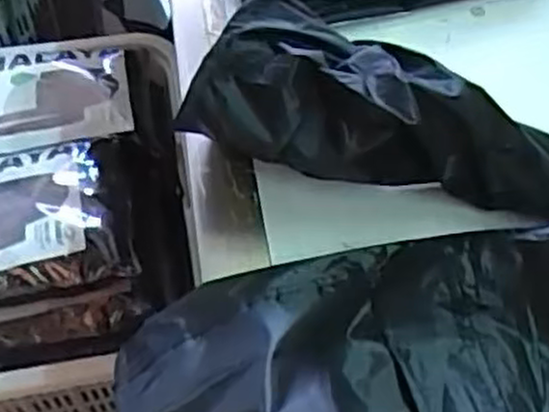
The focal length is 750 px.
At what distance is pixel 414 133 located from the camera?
1.685ft

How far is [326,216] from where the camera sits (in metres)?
0.570

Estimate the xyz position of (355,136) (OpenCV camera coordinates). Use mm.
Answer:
(55, -48, 509)

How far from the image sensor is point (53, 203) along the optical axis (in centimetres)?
96.2

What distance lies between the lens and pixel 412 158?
52.5 centimetres

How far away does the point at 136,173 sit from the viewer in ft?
3.494

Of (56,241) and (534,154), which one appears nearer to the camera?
(534,154)

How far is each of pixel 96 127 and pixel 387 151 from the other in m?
0.648

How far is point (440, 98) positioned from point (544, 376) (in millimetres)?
192

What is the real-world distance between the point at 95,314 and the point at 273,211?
18.64 inches

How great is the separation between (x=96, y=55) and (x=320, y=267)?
2.484 ft

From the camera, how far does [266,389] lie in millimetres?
450

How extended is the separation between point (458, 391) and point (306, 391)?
99 millimetres

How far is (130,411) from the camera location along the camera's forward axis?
1.561 feet

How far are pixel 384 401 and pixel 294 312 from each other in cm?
7.8

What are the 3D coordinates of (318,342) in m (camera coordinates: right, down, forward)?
(0.029, 0.085, 0.490)

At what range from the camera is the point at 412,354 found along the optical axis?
1.636 feet

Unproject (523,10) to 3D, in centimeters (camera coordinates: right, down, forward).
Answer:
(24.0, -18.8, 70.2)

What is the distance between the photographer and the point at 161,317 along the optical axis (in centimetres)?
52.3
